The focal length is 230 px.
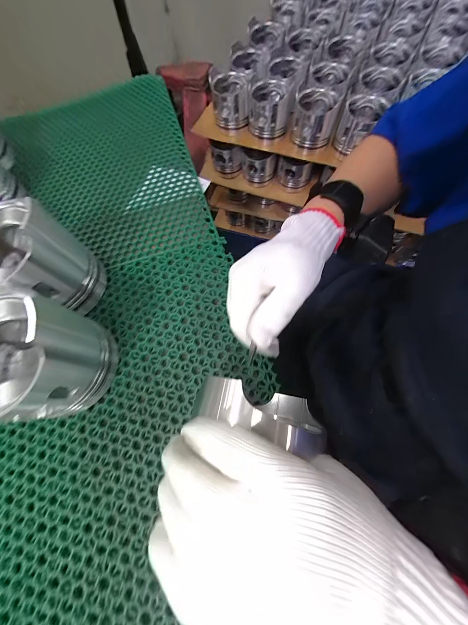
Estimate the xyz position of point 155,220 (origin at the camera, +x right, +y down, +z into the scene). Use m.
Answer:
(-0.111, -0.130, 0.325)

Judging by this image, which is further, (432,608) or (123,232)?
(123,232)

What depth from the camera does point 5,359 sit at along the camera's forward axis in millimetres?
224

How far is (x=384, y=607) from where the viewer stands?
0.329 ft

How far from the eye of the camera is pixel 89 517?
210 mm

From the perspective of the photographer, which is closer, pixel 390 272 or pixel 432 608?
pixel 432 608

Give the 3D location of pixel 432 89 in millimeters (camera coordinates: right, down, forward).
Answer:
(192, -215, 222)

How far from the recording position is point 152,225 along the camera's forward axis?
0.32 metres

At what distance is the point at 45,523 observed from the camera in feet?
0.69

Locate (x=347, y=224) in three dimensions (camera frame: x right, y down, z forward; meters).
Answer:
(0.112, -0.086, 0.226)

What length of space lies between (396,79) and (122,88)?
1.997ft

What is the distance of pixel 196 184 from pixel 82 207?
0.17 m

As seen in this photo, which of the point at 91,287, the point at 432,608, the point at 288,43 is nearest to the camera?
the point at 432,608

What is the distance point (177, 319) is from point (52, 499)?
20.5 centimetres

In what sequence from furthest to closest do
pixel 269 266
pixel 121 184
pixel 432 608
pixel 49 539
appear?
pixel 121 184 > pixel 49 539 > pixel 269 266 > pixel 432 608

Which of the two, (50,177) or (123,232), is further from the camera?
(50,177)

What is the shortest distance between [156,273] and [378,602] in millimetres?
308

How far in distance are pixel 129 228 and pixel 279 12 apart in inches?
30.09

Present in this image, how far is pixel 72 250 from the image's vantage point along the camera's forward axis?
10.10 inches

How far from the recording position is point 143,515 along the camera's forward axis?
0.21 meters

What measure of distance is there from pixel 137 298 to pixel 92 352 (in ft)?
0.26

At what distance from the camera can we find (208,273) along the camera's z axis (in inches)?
11.47

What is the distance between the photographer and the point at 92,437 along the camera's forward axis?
23.3 centimetres
